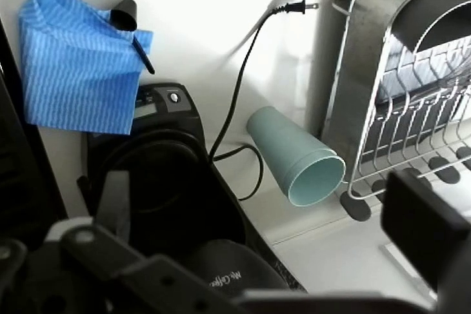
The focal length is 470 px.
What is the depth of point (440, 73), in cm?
76.1
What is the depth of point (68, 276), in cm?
11.2
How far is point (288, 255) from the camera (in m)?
0.801
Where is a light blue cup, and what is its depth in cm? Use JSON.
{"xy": [307, 167], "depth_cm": 61.0}
